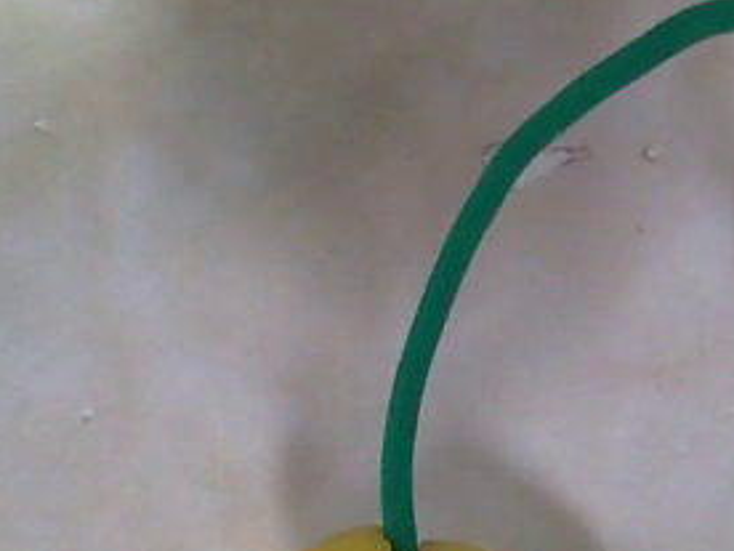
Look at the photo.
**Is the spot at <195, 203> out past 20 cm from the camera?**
No

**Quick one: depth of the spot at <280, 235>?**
The camera is 11.4 cm from the spot at <280, 235>.

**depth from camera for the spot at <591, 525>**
About 10.9 cm.

